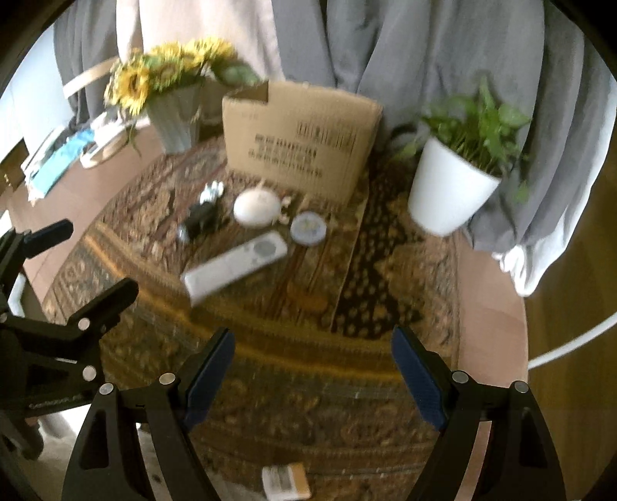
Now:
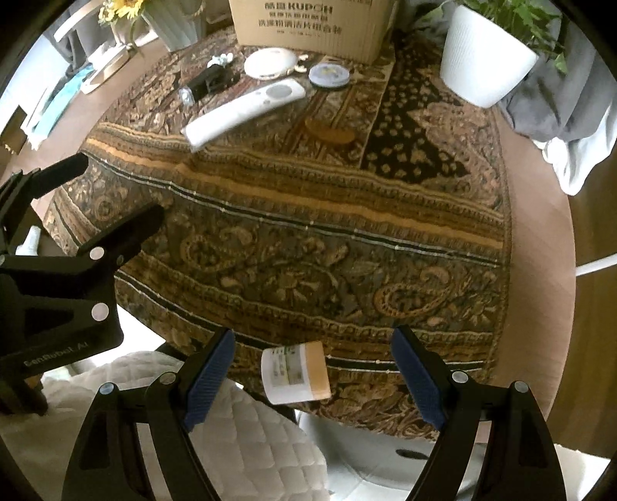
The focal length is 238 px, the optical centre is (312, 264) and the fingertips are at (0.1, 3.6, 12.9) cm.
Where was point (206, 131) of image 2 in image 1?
[202, 286]
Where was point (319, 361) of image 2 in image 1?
[301, 474]
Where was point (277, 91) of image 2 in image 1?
[263, 249]
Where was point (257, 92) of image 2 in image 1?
[245, 247]
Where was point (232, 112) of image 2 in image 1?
[225, 268]
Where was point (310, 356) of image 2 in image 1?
[295, 472]
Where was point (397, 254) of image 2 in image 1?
[356, 400]
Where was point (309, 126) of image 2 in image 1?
[290, 293]
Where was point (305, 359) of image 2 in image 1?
[292, 473]
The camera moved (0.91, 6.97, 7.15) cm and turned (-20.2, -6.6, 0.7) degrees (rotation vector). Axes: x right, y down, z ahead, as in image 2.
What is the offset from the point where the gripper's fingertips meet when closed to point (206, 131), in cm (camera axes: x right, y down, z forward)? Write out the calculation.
In image 1: (202, 286)
Lens distortion: too large to triangulate
Depth ≈ 20.1 cm
Right of the camera ≈ -11.1 cm
Down from the camera ≈ -13.9 cm
Offset = (right, down, depth) − fingertips = (-11.1, -13.9, 20.1) − (0.1, 3.6, 12.9) = (-11.2, -17.5, 7.2) cm
Would closing now pinch that exact spot? no
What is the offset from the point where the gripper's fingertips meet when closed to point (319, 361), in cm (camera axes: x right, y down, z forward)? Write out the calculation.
In image 1: (301, 474)
Lens distortion: too large to triangulate
Depth ≈ 13.3 cm
Right of the camera ≈ 0.4 cm
Down from the camera ≈ 5.8 cm
Offset = (right, down, depth) − fingertips = (0.4, 5.8, 13.3) − (0.1, 3.6, 12.9) = (0.3, 2.2, 0.4) cm
Would closing now pinch that exact spot? no
